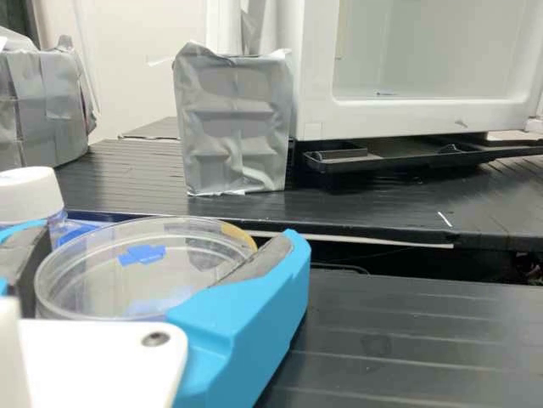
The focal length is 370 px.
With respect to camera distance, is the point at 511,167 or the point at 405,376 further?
the point at 511,167

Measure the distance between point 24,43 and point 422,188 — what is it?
423mm

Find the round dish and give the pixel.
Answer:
[94,276]

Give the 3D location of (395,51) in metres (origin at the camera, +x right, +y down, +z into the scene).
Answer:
(0.203, -0.257, 0.629)

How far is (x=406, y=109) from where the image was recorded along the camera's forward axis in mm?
370

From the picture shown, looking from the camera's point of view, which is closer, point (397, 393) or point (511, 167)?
point (397, 393)

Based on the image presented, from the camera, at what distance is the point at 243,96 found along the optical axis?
0.295 m

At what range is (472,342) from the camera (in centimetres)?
14.6

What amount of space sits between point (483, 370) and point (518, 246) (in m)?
0.143

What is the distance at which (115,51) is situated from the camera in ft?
2.870

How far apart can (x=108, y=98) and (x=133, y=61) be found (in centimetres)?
11.7

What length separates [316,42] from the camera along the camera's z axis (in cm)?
31.2

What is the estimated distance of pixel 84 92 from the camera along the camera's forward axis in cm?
43.9

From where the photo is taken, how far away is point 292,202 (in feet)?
0.987

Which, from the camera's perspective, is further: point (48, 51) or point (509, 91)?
point (509, 91)

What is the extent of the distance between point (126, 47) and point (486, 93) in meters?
0.761

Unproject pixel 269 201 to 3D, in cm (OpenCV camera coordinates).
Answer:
(-0.5, -0.2, 30.5)

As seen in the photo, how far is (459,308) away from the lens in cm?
16.6
